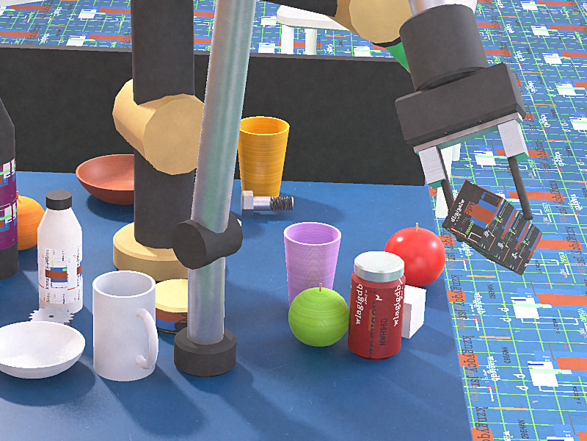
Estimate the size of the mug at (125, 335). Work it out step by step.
True size ≈ 12.1 cm
Opposite edges: (124, 270), (126, 380)
Apparent size = √((126 − 124)² + (380 − 270)²) = 110 px
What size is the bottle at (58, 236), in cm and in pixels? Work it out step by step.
True size ≈ 13.8 cm
Opposite edges: (58, 190), (60, 306)
Apparent size = √((60 − 58)² + (306 − 190)²) = 116 px
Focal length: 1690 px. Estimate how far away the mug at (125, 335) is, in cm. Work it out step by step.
Depth = focal length × true size / apparent size = 1690 × 12.1 / 110 = 185.9 cm
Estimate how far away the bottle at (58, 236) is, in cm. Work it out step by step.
Depth = focal length × true size / apparent size = 1690 × 13.8 / 116 = 201.1 cm
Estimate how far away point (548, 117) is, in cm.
461.8
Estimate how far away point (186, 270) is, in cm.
208.0
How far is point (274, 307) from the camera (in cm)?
202.8
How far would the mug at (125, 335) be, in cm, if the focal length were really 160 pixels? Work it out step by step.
Depth = focal length × true size / apparent size = 160 × 12.1 / 110 = 17.6 cm
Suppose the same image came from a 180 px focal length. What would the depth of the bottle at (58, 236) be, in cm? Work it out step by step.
Depth = focal length × true size / apparent size = 180 × 13.8 / 116 = 21.4 cm
